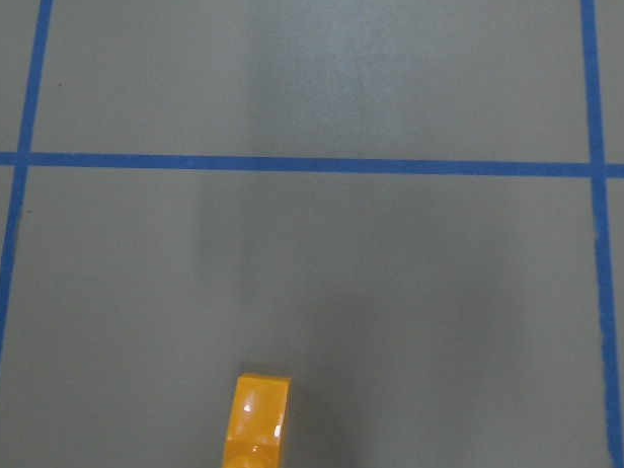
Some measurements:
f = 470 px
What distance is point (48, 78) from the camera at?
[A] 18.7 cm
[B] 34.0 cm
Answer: [B] 34.0 cm
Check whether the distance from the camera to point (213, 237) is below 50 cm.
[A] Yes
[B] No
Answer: [A] Yes
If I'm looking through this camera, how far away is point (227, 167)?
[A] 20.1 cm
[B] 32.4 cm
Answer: [B] 32.4 cm
